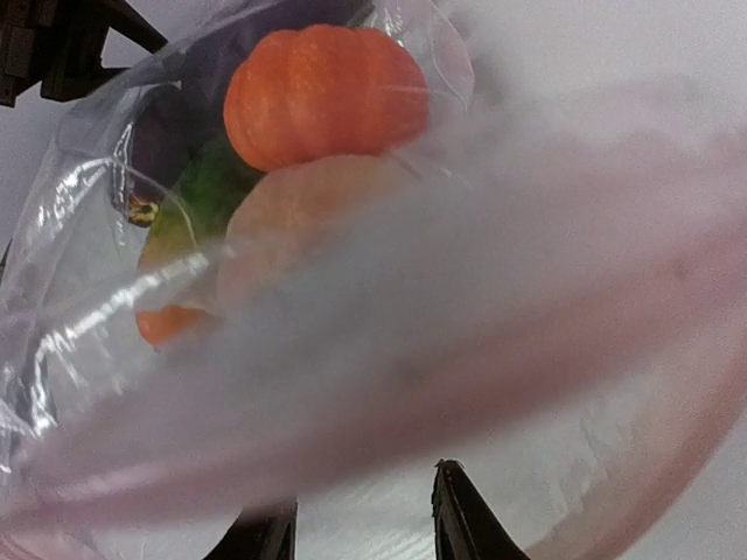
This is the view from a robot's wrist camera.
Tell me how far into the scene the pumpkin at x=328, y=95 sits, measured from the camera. ~145 mm
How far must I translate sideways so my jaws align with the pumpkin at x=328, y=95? left: 12 mm
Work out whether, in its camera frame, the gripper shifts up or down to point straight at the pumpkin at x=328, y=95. up
